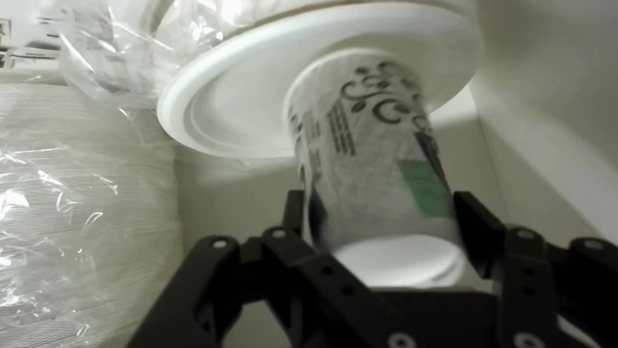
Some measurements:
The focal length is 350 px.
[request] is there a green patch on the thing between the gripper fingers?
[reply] yes, there's a green patch on its side.
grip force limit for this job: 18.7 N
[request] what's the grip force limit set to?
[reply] 18.7 N
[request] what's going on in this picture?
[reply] a black gripper is around a whitish cylinder with dark swirls and a green patch, with white round plates and plastic-wrapped white items nearby.
[request] Would you say the spot at x=524, y=81 sits under 47cm away from the camera?
[reply] Yes.
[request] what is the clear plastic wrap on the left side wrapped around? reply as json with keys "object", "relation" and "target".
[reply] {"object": "clear plastic wrap", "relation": "around", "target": "stack of thin white items"}
[request] Along the optical axis, what's the offset from the point at x=362, y=130 to the white plate at x=227, y=116? Round it.
[reply] 12cm.
